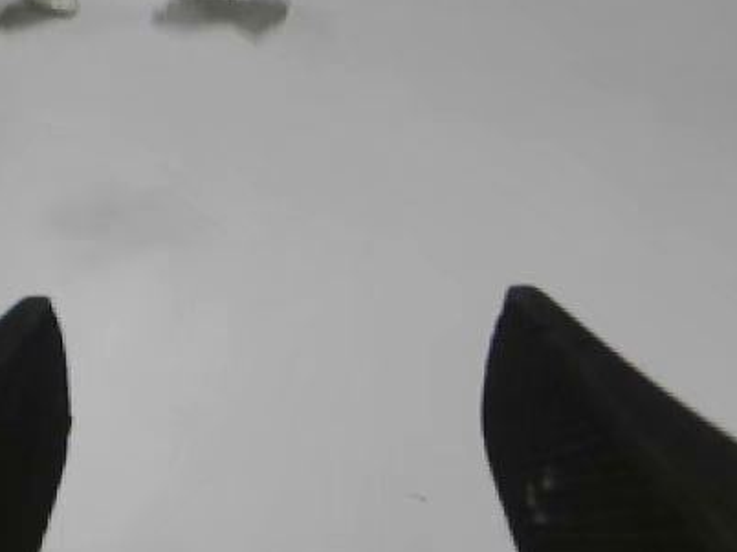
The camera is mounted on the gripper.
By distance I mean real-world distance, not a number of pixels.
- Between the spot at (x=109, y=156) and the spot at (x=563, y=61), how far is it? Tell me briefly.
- Straight line: 20.7 cm.
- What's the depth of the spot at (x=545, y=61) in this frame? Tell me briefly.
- Looks like 40.7 cm.
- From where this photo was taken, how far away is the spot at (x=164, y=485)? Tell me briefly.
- About 32.1 cm from the camera.
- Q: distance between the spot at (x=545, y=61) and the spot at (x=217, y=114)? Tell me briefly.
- 15.0 cm
